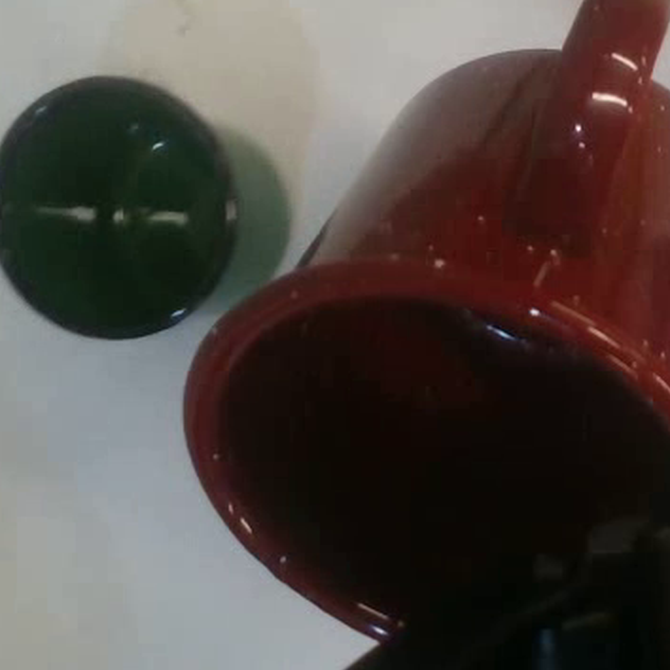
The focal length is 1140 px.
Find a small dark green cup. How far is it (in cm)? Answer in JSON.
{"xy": [114, 207], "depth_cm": 43.5}
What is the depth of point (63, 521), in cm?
46.0
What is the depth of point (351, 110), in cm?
43.6
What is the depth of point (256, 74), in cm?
44.0
